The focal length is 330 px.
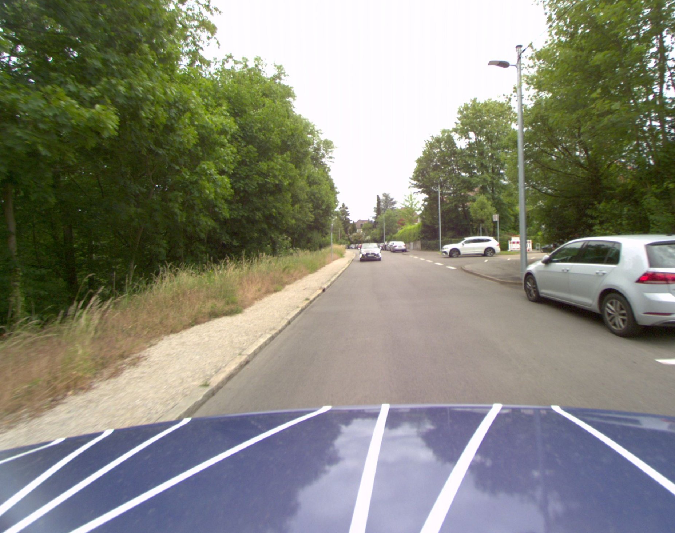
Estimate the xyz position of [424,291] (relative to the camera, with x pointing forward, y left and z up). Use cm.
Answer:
(998, -275, -76)

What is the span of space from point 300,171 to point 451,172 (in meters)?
28.5

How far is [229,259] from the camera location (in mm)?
15785

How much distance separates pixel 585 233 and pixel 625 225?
4.07 metres

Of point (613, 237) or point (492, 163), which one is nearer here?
point (613, 237)

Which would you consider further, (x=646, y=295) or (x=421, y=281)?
(x=421, y=281)

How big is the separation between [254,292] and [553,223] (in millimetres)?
13289

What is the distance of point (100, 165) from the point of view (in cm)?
853

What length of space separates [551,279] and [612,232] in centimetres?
584

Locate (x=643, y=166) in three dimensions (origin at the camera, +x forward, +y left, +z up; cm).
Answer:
(712, -776, 249)

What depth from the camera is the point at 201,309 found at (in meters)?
7.27

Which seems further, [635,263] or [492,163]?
[492,163]

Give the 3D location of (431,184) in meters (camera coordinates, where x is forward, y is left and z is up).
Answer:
(37.51, -11.38, 9.74)

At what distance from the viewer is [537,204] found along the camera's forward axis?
1442cm

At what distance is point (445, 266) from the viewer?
59.4ft

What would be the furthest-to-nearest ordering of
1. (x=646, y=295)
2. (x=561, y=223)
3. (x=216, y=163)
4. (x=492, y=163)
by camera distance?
(x=492, y=163) → (x=561, y=223) → (x=216, y=163) → (x=646, y=295)

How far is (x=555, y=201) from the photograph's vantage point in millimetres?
13653

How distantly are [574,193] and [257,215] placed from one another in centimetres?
1299

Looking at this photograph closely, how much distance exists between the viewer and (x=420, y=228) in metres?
44.0

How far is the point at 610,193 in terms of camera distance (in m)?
10.8

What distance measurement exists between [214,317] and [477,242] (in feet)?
75.6

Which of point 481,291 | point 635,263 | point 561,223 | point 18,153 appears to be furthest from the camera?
point 561,223

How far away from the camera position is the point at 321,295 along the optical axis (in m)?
10.2
